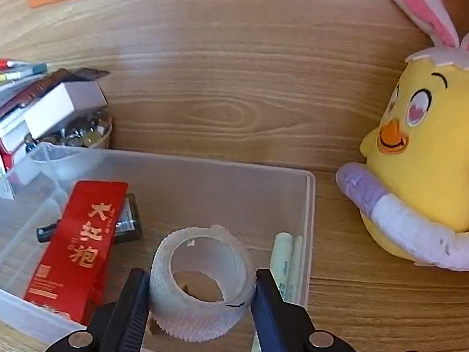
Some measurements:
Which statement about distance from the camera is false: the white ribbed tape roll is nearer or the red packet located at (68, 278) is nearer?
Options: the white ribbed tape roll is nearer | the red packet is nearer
the red packet is nearer
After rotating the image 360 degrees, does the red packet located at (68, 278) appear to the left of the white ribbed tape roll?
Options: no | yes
yes
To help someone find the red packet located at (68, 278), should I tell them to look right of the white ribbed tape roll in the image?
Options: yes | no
no
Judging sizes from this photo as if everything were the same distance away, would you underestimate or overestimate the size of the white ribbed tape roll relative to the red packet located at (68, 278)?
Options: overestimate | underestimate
overestimate
